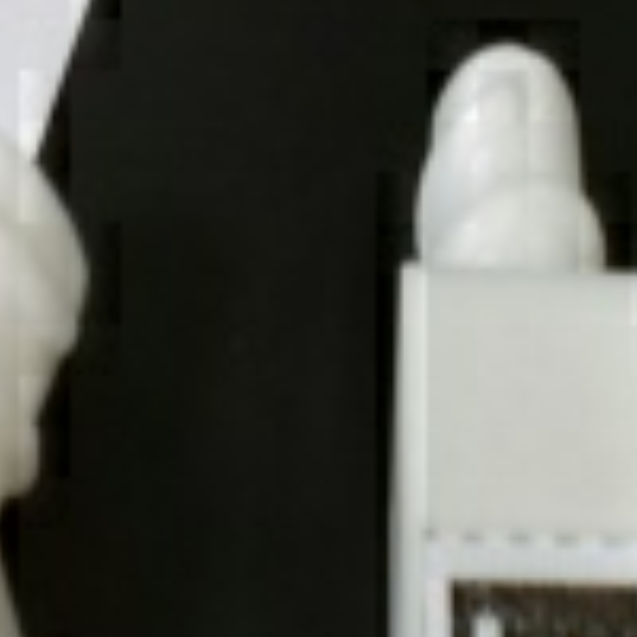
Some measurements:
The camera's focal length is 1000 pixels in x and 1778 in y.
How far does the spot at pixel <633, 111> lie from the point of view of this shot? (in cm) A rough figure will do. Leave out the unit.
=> 16
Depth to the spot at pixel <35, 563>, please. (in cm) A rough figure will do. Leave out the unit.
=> 14
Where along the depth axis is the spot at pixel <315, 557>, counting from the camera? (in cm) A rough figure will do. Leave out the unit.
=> 13
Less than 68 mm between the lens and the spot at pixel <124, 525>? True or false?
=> false
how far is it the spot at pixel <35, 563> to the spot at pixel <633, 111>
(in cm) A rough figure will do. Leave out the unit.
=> 10
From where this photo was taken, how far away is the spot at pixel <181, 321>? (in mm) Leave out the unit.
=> 149
